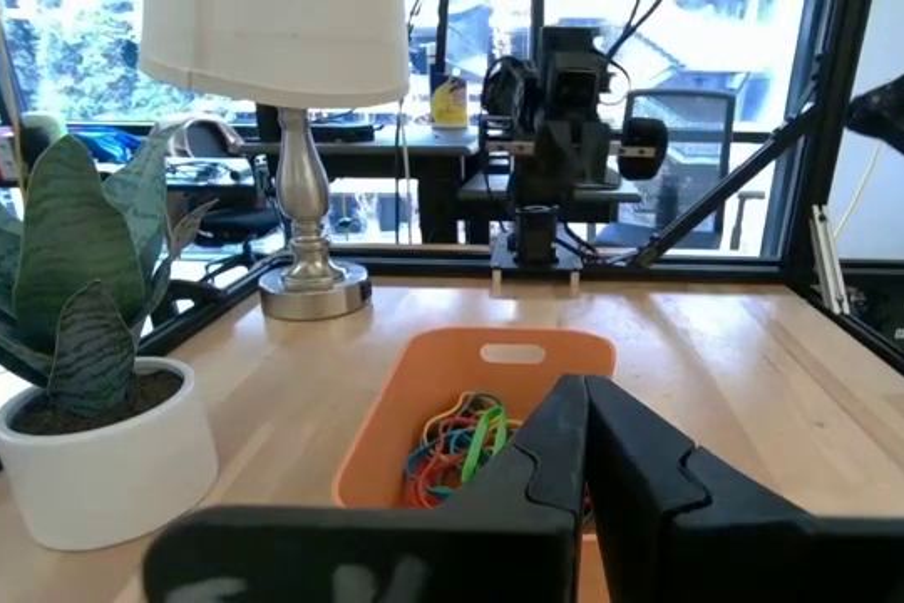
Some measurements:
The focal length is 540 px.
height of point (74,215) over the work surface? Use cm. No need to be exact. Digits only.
19
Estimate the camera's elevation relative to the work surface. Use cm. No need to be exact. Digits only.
24
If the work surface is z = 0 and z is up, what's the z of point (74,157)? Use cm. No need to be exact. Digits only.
21
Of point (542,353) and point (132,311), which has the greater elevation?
point (132,311)
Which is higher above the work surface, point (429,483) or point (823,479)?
point (429,483)
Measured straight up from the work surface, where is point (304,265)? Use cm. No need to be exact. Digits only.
5
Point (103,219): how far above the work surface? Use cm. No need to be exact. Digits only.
18
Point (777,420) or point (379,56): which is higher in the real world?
point (379,56)
